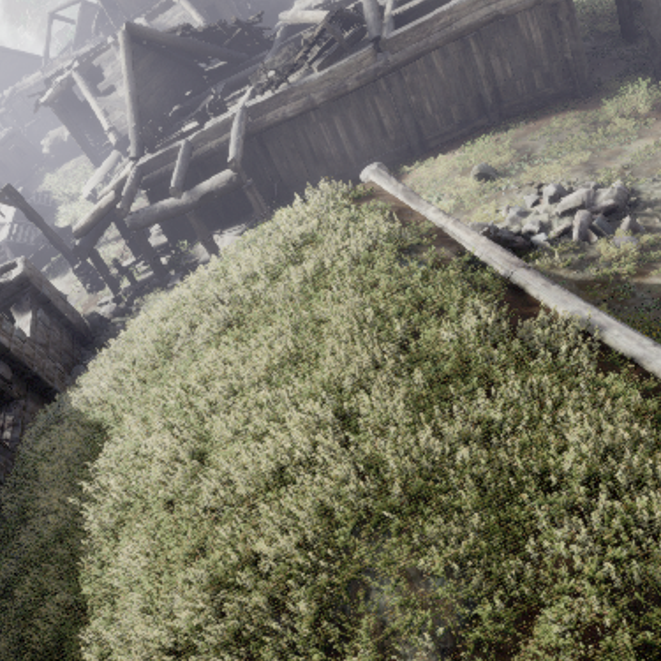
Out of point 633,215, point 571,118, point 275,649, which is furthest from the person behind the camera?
point 571,118

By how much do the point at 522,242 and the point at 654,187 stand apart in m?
3.37

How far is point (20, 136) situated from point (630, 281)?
190 ft

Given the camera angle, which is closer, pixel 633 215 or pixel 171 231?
pixel 633 215

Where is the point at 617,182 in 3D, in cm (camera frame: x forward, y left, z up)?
(1226, -606, 304)

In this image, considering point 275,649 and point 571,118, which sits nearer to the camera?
point 275,649

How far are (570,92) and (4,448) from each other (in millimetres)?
17196

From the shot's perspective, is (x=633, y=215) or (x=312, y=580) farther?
(x=633, y=215)

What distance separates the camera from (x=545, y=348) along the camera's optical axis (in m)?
4.67

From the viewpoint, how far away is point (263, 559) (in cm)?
377

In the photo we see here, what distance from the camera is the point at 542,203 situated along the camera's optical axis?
12.0m

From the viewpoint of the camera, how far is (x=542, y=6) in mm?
16017

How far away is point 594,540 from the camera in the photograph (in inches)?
126

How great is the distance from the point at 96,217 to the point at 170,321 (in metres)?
14.0

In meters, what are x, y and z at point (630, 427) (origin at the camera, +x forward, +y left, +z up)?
(3.62, -1.97, -0.65)

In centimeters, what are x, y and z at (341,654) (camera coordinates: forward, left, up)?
(332, -7, -204)

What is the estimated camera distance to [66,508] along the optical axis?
18.1ft

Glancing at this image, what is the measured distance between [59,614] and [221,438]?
2.02 m

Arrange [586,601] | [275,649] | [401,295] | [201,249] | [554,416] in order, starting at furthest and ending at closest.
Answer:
[201,249]
[401,295]
[554,416]
[275,649]
[586,601]

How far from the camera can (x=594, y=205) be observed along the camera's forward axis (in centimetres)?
1129

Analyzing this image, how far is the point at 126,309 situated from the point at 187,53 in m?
11.9

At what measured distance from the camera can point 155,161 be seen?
20344 mm

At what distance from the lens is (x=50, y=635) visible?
4.38 meters
